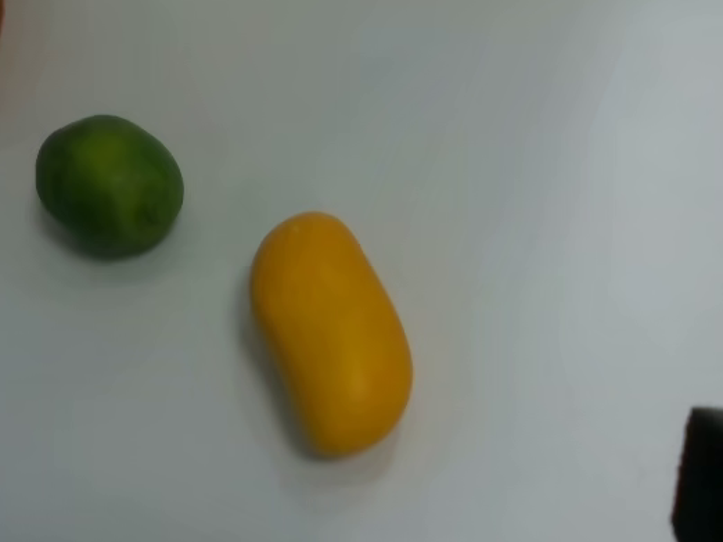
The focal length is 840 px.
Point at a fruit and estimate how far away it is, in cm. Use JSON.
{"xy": [108, 185], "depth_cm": 30.6}
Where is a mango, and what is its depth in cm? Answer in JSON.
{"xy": [330, 331], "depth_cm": 28.8}
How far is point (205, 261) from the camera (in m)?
0.346
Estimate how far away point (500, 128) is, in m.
0.379
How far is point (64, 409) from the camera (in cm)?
31.7
